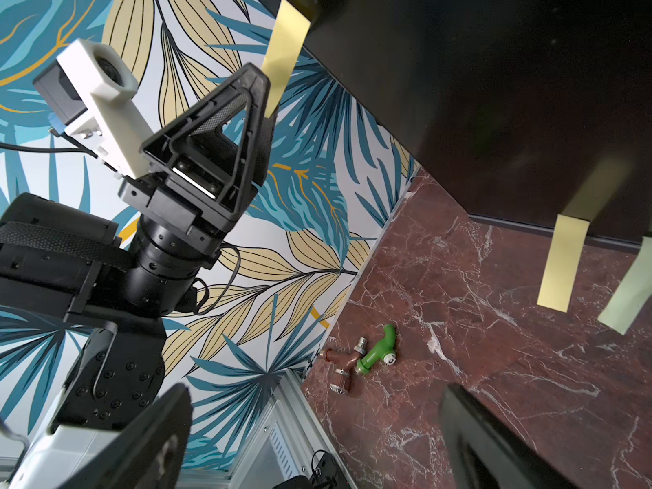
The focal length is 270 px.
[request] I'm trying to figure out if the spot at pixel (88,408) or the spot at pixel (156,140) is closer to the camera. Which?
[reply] spot at pixel (156,140)
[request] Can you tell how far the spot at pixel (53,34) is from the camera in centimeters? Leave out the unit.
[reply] 34.1
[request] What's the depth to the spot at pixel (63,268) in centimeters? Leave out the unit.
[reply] 18.0
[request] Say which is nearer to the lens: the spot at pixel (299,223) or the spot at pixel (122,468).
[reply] spot at pixel (122,468)
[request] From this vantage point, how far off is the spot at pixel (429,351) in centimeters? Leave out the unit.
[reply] 47.2
